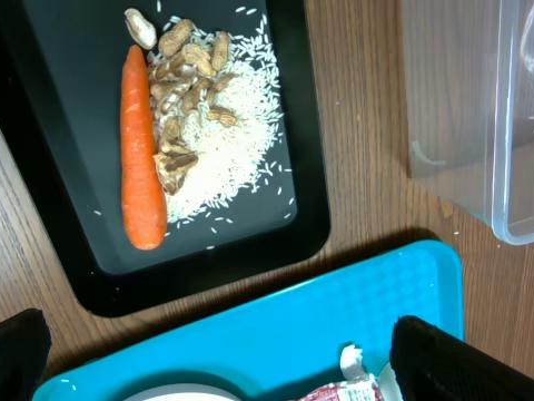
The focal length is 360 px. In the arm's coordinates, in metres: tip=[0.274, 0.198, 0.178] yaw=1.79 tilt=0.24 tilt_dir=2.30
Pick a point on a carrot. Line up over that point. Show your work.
Carrot: at (142, 193)
Going straight down, the gripper lands at: (171, 175)
Error right in the image ≈ -0.019 m
Error up in the image ≈ -0.012 m
Image right, in the arm's axes = (cos(yaw), sin(yaw)) = (cos(1.79), sin(1.79)) = (-0.217, 0.976)
Image up, in the arm's axes = (-sin(yaw), cos(yaw)) = (-0.976, -0.217)
Move = error right · image right + error up · image up = -0.019 · (-0.217, 0.976) + (-0.012) · (-0.976, -0.217) = (0.016, -0.016) m
New position = tip + move = (0.274, 0.198) + (0.016, -0.016) = (0.290, 0.182) m
Distance to move = √(0.016² + (-0.016)²) = 0.023 m
Lined up to begin with (within 0.02 m)? 0.023 ≥ 0.02, so no
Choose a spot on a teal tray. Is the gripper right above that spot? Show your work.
Teal tray: at (258, 351)
Going straight down, the gripper lands at: (171, 175)
Error right in the image ≈ 0.078 m
Error up in the image ≈ -0.186 m
Image right, in the arm's axes = (cos(yaw), sin(yaw)) = (cos(1.79), sin(1.79)) = (-0.217, 0.976)
Image up, in the arm's axes = (-sin(yaw), cos(yaw)) = (-0.976, -0.217)
Move = error right · image right + error up · image up = 0.078 · (-0.217, 0.976) + (-0.186) · (-0.976, -0.217) = (0.165, 0.116) m
New position = tip + move = (0.274, 0.198) + (0.165, 0.116) = (0.439, 0.314) m
Distance to move = √(0.165² + 0.116²) = 0.202 m
Lined up (within 0.02 m)? 0.202 ≥ 0.02, so no
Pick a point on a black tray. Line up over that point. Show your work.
Black tray: at (53, 94)
Going straight down, the gripper lands at: (171, 175)
Error right in the image ≈ -0.072 m
Error up in the image ≈ 0.051 m
Image right, in the arm's axes = (cos(yaw), sin(yaw)) = (cos(1.79), sin(1.79)) = (-0.217, 0.976)
Image up, in the arm's axes = (-sin(yaw), cos(yaw)) = (-0.976, -0.217)
Move = error right · image right + error up · image up = -0.072 · (-0.217, 0.976) + 0.051 · (-0.976, -0.217) = (-0.034, -0.081) m
New position = tip + move = (0.274, 0.198) + (-0.034, -0.081) = (0.240, 0.117) m
Distance to move = √((-0.034)² + (-0.081)²) = 0.088 m
Lined up to begin with (within 0.02 m)? 0.088 ≥ 0.02, so no
